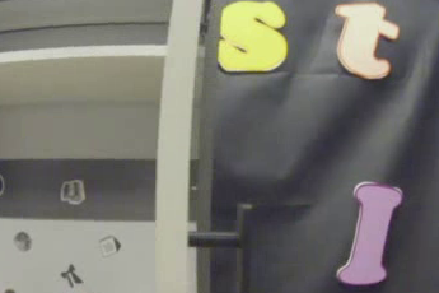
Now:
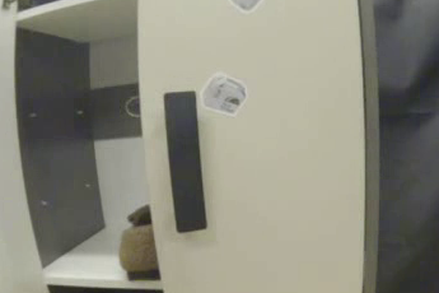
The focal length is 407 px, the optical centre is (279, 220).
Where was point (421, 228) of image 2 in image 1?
out of view
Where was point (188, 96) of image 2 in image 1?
moved
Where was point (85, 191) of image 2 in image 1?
out of view
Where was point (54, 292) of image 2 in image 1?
out of view
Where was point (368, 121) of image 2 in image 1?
[198, 228]
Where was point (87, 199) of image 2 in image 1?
out of view
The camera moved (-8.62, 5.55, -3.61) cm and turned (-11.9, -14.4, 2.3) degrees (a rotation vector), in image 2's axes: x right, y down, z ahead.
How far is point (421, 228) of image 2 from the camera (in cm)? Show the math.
In image 1: out of view, so can't triangulate
Depth by eye ≈ 105.4 cm
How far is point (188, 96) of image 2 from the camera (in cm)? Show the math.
In image 1: it moved, so can't triangulate
Depth by eye ≈ 39.4 cm
